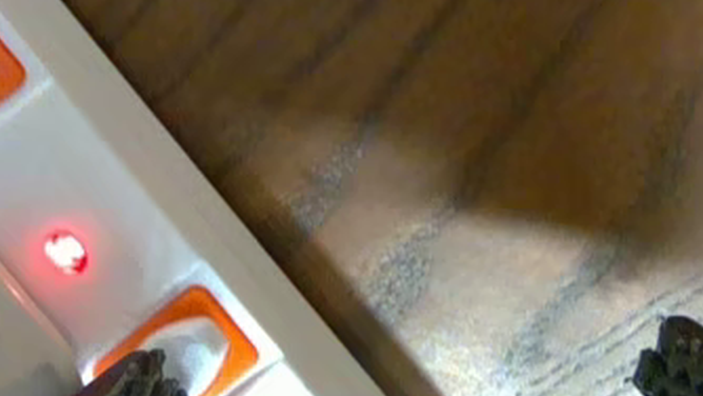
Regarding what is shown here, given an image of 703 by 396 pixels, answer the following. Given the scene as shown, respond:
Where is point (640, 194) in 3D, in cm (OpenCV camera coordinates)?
(4.6, -0.1, 10.7)

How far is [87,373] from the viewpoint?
0.354 feet

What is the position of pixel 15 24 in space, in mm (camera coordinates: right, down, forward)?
(-51, -27, 105)

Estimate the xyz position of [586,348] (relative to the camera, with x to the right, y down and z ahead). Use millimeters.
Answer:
(40, 26, 116)

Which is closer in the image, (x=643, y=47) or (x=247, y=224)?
(x=643, y=47)

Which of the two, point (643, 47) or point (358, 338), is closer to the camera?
point (643, 47)

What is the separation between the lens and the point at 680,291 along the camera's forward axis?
0.360 feet

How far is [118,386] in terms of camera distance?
8.9 cm

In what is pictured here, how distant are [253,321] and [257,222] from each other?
0.02 m

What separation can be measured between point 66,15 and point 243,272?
0.05 m

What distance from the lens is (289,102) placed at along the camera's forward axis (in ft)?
0.38

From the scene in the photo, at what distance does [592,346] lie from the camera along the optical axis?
0.381ft

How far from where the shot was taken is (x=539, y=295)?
4.55 inches

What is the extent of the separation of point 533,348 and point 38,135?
8.7cm

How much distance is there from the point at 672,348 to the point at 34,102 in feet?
0.33

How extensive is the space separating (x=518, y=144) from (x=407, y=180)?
1.9 cm

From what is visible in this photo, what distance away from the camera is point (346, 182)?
11.8 cm

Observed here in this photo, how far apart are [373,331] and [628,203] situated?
0.05 m

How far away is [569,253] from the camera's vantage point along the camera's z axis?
0.11 meters

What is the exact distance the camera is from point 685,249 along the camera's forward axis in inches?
4.24
